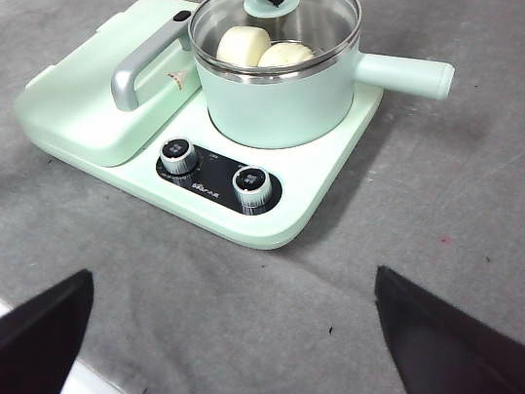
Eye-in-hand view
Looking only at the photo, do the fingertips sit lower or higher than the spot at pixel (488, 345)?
higher
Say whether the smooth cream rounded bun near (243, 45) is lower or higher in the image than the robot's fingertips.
higher
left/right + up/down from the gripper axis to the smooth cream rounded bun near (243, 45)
right: 0.9 cm / up: 3.7 cm
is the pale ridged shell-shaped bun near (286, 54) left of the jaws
no
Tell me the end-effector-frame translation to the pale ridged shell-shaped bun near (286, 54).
right: 5.0 cm / up: 3.0 cm / forward: 32.2 cm
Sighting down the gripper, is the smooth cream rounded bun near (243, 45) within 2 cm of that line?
no
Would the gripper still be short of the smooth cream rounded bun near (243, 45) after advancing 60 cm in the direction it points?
no
